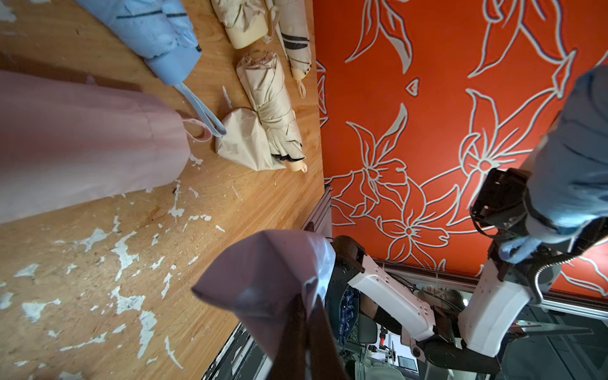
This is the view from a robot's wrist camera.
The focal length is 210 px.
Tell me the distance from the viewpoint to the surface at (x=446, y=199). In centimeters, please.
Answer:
65.9 cm
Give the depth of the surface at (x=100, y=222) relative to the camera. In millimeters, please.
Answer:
160 mm
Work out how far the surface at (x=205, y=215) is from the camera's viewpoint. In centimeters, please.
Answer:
25.1 cm
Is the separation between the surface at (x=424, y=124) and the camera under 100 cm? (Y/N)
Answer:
Y
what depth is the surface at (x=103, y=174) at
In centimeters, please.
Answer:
12.7 cm
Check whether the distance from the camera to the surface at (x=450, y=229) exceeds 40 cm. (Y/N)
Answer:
Y
